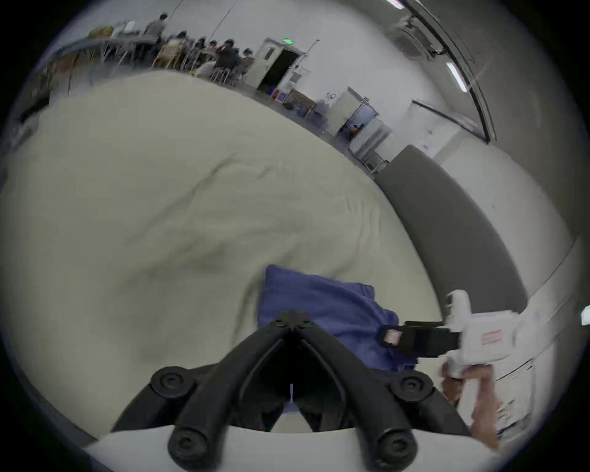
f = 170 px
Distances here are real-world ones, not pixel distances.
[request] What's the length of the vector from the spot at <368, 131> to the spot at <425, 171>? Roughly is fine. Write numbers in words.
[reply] six hundred forty centimetres
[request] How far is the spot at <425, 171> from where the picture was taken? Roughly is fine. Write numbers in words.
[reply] ninety-nine centimetres
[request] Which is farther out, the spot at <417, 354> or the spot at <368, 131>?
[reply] the spot at <368, 131>
